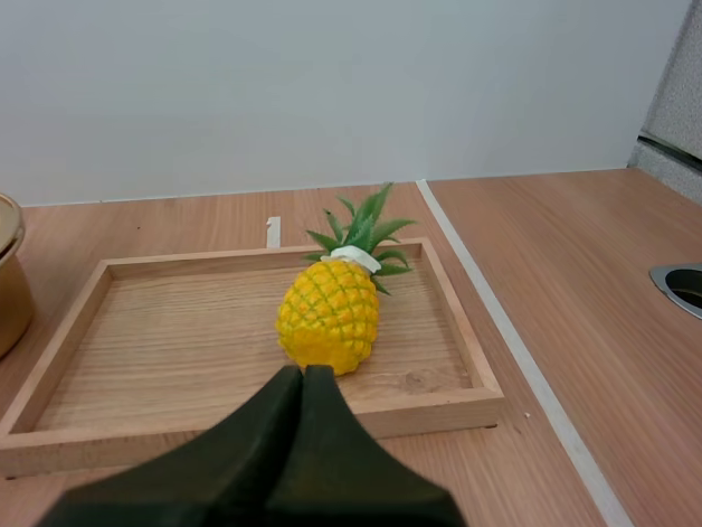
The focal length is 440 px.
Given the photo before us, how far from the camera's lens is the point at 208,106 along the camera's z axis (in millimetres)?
420

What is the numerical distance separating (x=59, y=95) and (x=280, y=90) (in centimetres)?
20.1

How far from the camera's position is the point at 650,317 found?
307mm

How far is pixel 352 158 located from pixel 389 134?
0.046 m

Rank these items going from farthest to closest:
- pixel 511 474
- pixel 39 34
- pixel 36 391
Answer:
pixel 39 34, pixel 36 391, pixel 511 474

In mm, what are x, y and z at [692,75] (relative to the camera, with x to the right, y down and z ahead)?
(343, -189, 429)

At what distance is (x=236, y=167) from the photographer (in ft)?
1.503

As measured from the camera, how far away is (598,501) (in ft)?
0.667

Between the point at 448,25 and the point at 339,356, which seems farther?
the point at 448,25

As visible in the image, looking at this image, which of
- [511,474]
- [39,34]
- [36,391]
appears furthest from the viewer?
[39,34]

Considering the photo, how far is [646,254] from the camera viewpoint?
37.1 centimetres

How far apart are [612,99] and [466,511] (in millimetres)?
457

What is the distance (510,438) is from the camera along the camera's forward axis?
0.759 feet

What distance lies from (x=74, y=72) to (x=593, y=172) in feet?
1.807

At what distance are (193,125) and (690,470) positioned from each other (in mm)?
459

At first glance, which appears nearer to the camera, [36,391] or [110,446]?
[110,446]

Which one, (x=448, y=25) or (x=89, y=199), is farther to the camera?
(x=89, y=199)

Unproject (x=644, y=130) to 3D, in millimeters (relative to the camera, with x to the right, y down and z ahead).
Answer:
(339, -154, 493)

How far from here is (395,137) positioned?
46.0 cm

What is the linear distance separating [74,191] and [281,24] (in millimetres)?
274

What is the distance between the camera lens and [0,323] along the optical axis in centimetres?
27.5

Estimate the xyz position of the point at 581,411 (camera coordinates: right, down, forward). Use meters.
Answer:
(0.132, 0.085, 0.245)

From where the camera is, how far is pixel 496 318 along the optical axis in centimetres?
30.9
